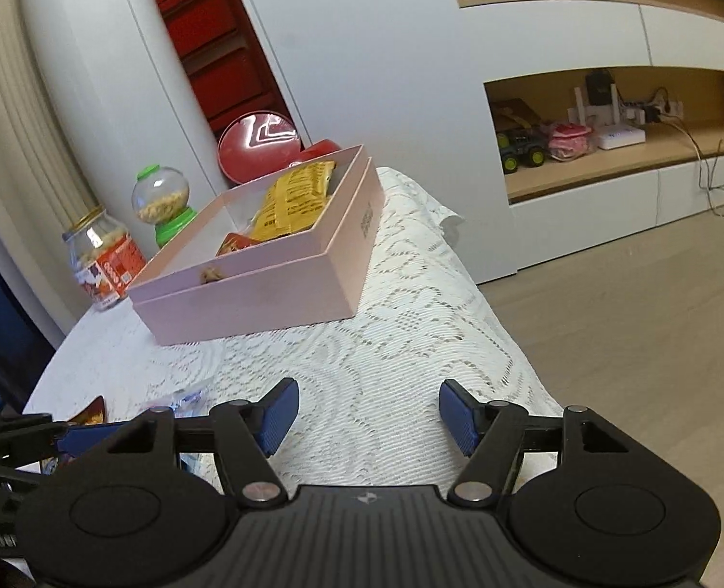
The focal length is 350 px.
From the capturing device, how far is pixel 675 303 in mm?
713

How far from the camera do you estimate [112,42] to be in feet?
1.568

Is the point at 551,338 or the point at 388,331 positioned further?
the point at 551,338

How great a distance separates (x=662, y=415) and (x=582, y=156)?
79.7 centimetres

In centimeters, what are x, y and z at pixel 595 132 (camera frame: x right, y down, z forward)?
(78.8, -55.3, 94.0)

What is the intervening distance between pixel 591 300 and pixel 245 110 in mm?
1180

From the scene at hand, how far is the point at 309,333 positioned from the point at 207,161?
67.1cm

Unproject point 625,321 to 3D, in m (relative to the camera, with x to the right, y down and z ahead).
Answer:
(0.689, 0.068, 0.755)

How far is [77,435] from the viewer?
151 mm

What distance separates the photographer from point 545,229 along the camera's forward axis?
3.100 feet

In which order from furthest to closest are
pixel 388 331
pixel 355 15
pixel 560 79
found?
1. pixel 560 79
2. pixel 355 15
3. pixel 388 331

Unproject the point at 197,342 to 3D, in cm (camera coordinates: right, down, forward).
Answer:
(-14.2, 4.2, 28.6)

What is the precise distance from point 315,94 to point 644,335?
0.993m

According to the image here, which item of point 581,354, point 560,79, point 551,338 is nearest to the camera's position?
point 581,354

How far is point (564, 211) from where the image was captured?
908 millimetres

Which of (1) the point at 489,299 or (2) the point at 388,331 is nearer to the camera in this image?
(2) the point at 388,331

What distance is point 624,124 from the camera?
0.949m

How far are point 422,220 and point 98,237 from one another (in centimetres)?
46.8

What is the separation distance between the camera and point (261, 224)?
1.106 ft

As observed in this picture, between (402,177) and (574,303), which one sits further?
(574,303)

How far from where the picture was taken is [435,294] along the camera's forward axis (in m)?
0.233

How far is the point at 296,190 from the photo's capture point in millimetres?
334

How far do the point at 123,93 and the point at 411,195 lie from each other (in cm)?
66.2
